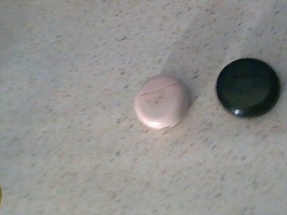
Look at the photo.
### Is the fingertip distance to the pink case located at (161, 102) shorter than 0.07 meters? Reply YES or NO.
NO

